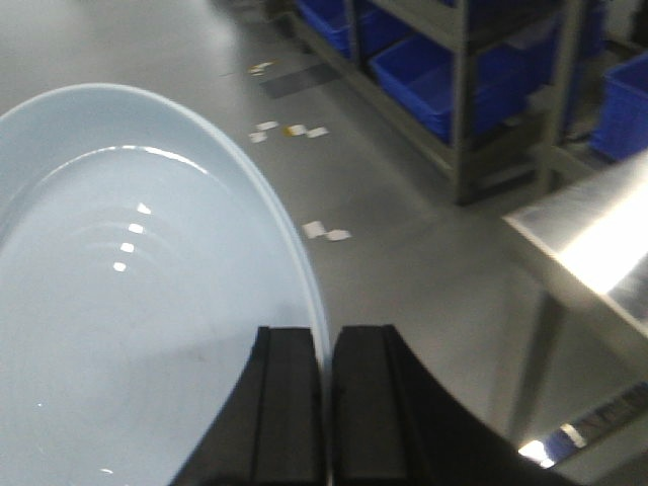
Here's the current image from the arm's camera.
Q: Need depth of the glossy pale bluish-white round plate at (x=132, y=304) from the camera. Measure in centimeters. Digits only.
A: 16.7
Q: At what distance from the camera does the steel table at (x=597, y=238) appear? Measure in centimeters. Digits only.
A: 40.4
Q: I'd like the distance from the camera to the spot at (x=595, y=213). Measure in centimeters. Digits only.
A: 42.2
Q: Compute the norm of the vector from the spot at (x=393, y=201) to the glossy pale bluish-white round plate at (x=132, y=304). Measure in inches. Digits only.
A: 60.2
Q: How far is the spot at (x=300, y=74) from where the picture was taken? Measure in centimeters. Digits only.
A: 238.7
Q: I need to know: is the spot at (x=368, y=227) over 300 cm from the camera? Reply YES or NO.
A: NO
